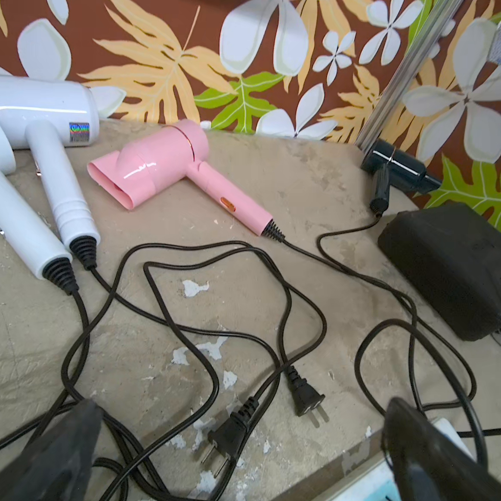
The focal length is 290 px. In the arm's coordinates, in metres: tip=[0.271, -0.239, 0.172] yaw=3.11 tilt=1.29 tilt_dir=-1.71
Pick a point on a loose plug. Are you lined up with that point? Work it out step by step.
Loose plug: at (304, 396)
Going straight down, the gripper lands at: (174, 495)
Offset right in the picture ≈ 0.105 m
Offset up in the picture ≈ 0.071 m
Picture right, in the arm's axes = (cos(yaw), sin(yaw)) = (cos(3.11), sin(3.11)) = (-1.000, 0.032)
Picture up, in the arm's axes = (-sin(yaw), cos(yaw)) = (-0.032, -1.000)
Move = offset right · picture right + offset up · picture up = 0.105 · (-1.000, 0.032) + 0.071 · (-0.032, -1.000) = (-0.107, -0.068) m
Goal = tip + move = (0.271, -0.239) + (-0.107, -0.068) = (0.164, -0.307) m
Length of the move = √((-0.107)² + (-0.068)²) = 0.127 m
Lined up (within 0.02 m)? 0.127 ≥ 0.02, so no
